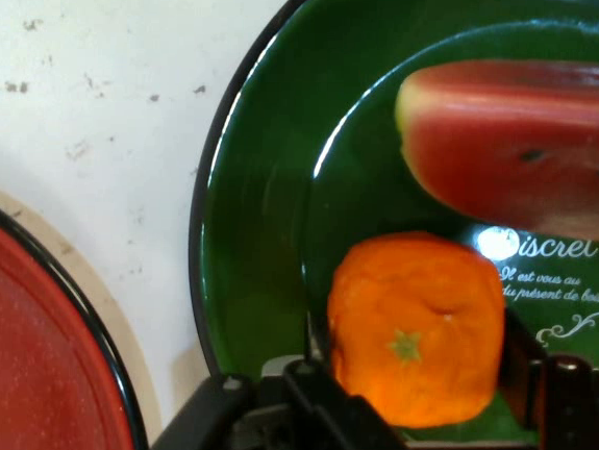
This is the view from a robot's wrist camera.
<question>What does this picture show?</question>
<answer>It shows a dark gripper around an orange, fruit-like item on a green plate, with a red item beside it and part of a red dish nearby.</answer>
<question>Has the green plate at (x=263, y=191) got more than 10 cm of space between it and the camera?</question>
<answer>Yes.</answer>
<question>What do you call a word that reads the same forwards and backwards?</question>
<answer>It is called a palindrome.</answer>
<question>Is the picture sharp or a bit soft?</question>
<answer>It is a bit soft, with fine details slightly blurred.</answer>
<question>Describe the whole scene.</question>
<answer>A green plate with a dark rim sits on a white, marked surface, holding an orange fruit-like item with a small green star-shaped spot and a long red item. Part of a red dish with a black rim shows at the lower left. Dark gripper parts reach in from the bottom, around the orange item.</answer>
